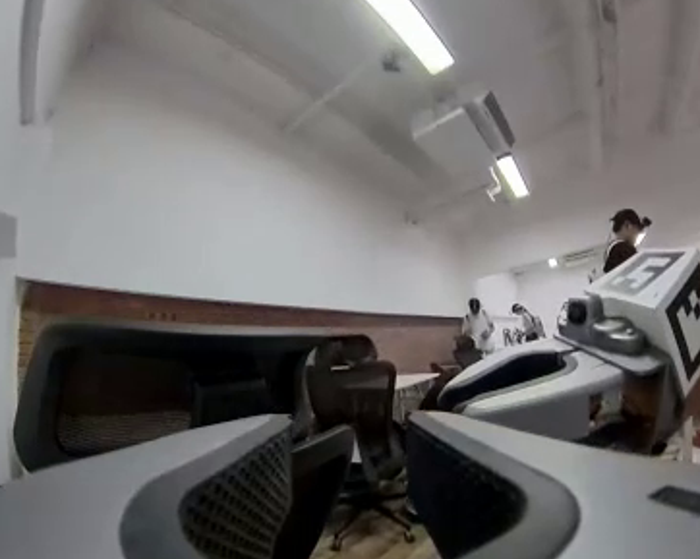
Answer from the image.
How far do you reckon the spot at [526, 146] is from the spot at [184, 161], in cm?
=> Approximately 447.3 cm.
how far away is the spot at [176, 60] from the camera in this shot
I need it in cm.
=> Approximately 180.6 cm.
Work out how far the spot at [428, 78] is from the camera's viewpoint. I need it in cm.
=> Approximately 251.6 cm.
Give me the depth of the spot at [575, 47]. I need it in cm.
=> Approximately 213.4 cm.
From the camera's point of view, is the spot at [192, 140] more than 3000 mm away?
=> No.
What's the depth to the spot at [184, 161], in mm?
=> Approximately 1911 mm.
